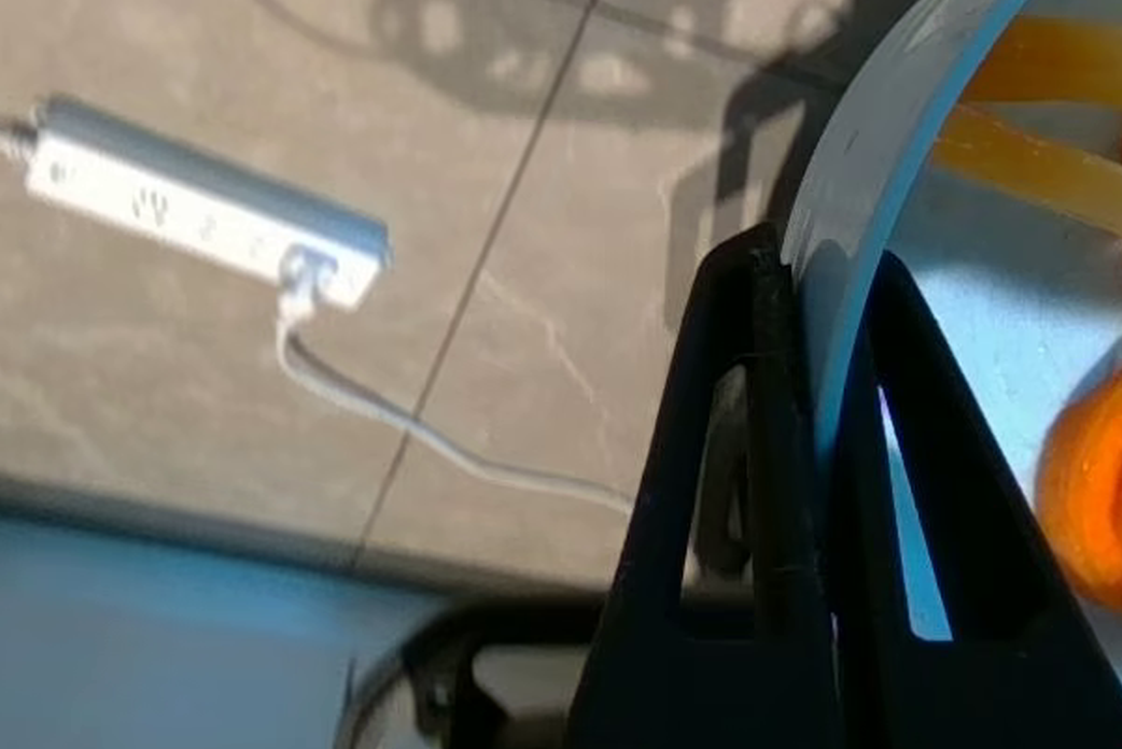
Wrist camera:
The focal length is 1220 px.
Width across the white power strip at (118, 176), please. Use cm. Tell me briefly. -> I'd estimate 6.7 centimeters.
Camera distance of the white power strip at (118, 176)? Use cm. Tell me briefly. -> Somewhere near 76.4 centimeters.
